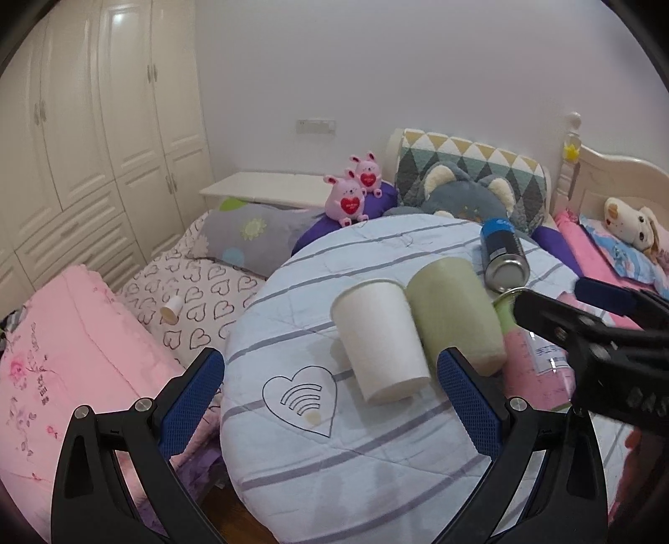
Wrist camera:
Depth-wise, point <184, 180> or point <285, 427>: which comes first?
Answer:
Point <285, 427>
How long would a straight line from point <187, 309> to point <264, 93> be? Roughly is fine.
Answer:
126 centimeters
Tell me by how much point <264, 93> is farther from the camera than point <381, 474>. Roughly is fine.
Answer:
107 centimeters
What is the distance between the camera and point <356, 368>? Roughly is fine.
Answer:
19 centimeters
Which would the camera see as farther away: point <187, 309> or point <114, 221>?
Answer:
Point <114, 221>
Point <356, 368> is how far from point <381, 474>? Roughly is fine.
Answer:
9 centimeters
